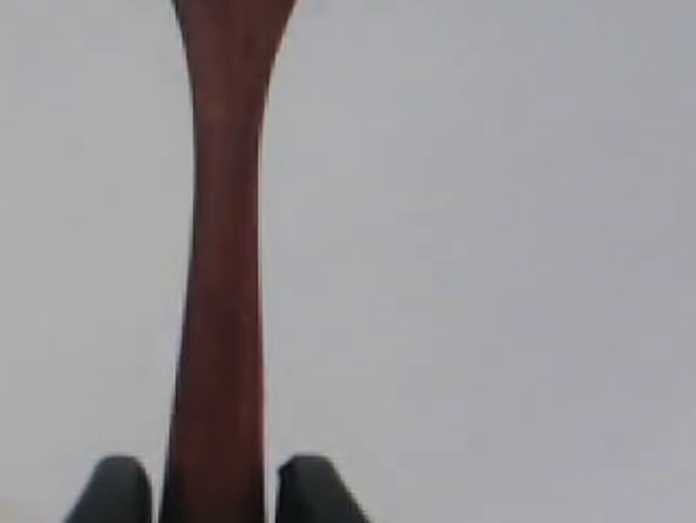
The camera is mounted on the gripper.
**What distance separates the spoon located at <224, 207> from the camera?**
112 mm

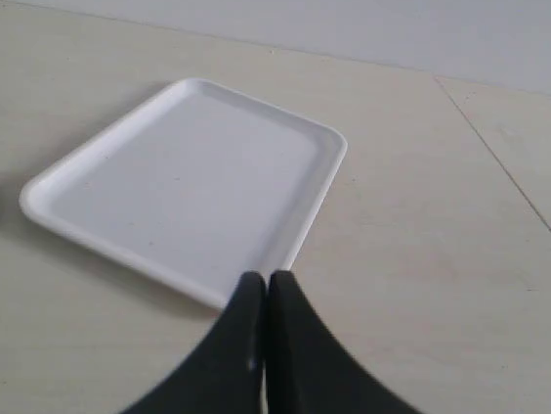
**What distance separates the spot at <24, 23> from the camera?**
539 mm

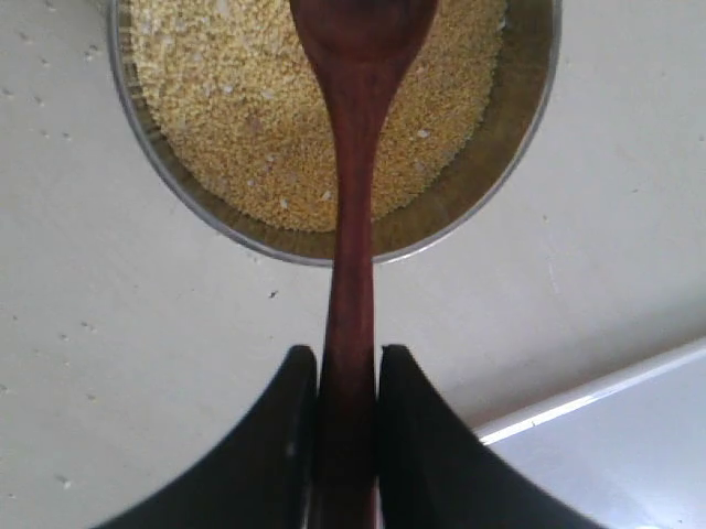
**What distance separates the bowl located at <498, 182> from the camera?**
190 mm

